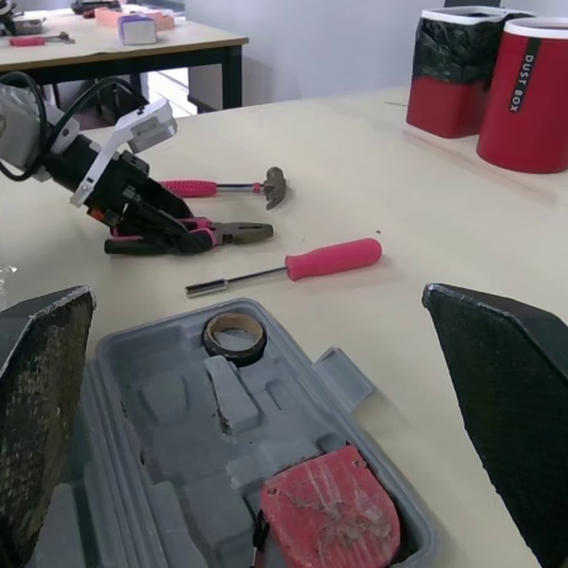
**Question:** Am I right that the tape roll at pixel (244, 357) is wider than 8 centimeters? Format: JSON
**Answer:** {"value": false}

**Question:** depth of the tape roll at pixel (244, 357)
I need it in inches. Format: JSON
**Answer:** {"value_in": 12.3}

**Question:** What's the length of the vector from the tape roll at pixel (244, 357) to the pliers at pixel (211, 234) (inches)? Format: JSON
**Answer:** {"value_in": 5.9}

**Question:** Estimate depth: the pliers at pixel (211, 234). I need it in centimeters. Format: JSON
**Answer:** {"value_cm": 43.2}

